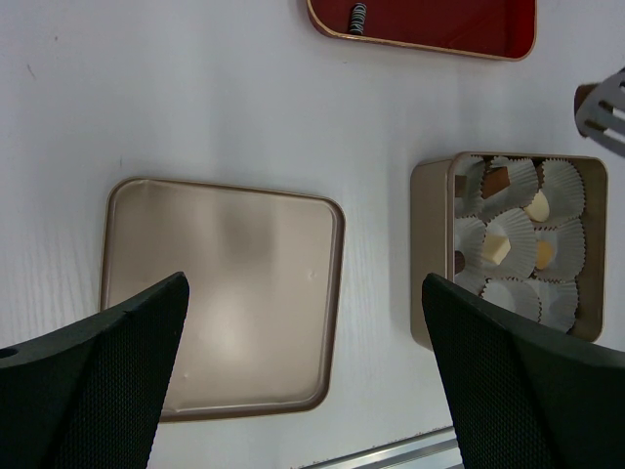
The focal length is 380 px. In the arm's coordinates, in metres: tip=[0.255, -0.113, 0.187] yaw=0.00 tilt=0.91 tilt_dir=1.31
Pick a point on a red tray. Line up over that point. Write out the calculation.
Red tray: at (479, 28)
Spot straight below the gripper: (239, 256)
Offset right in the picture ≈ 0.232 m
Offset up in the picture ≈ 0.220 m
Picture right, in the arm's axes = (cos(yaw), sin(yaw)) = (cos(0.00), sin(0.00)) = (1.000, 0.000)
Picture up, in the arm's axes = (-sin(yaw), cos(yaw)) = (0.000, 1.000)
Move = offset right · picture right + offset up · picture up = 0.232 · (1.000, 0.000) + 0.220 · (0.000, 1.000) = (0.232, 0.220) m
Goal = tip + move = (0.255, -0.113) + (0.232, 0.220) = (0.487, 0.107) m
Distance to move = √(0.232² + 0.220²) = 0.320 m
Lined up before moving (within 0.02 m)? 0.320 ≥ 0.02, so no
